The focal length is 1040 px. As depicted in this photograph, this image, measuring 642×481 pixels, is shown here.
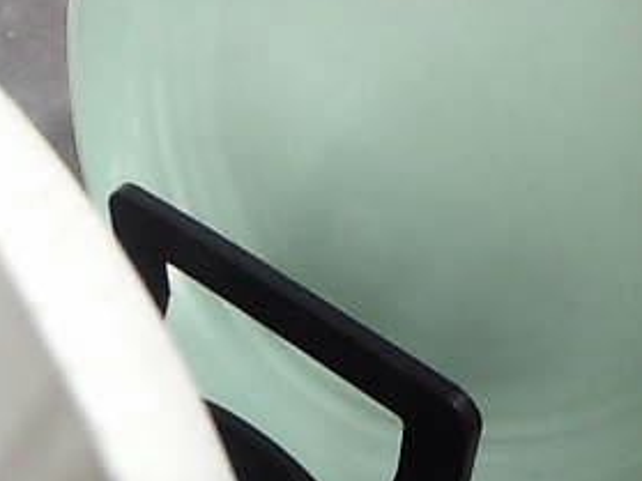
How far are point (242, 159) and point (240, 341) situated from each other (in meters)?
0.051

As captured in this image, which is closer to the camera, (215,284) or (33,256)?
(33,256)

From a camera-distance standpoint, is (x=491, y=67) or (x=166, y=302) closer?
(x=491, y=67)

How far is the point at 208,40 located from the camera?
0.950ft

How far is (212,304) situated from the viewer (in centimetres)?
29.2

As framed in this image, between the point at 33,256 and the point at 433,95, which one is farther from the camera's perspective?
the point at 433,95

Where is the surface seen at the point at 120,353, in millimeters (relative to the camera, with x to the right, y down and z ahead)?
(-17, 10, 87)

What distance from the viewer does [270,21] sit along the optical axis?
0.280 m

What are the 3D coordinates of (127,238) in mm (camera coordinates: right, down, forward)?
(-50, -1, 267)

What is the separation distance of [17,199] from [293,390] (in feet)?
0.641

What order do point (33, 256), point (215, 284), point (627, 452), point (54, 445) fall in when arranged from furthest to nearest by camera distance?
point (215, 284)
point (627, 452)
point (54, 445)
point (33, 256)

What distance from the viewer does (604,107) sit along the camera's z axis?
0.232 m

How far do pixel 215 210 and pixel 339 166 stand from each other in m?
0.039

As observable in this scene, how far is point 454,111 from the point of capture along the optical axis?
10.02 inches

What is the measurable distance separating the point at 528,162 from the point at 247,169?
8.1 cm

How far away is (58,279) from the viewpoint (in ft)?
0.282

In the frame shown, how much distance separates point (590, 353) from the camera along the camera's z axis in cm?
23.7

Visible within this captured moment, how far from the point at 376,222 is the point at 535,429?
6.6cm

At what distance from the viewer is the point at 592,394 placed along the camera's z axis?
23.5 centimetres

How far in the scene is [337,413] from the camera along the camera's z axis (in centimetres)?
27.2

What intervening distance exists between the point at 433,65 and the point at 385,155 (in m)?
0.026

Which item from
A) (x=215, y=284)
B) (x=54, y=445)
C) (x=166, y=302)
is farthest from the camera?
(x=166, y=302)

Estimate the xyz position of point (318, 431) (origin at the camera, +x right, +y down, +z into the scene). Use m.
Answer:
(0.000, 0.050, 0.269)
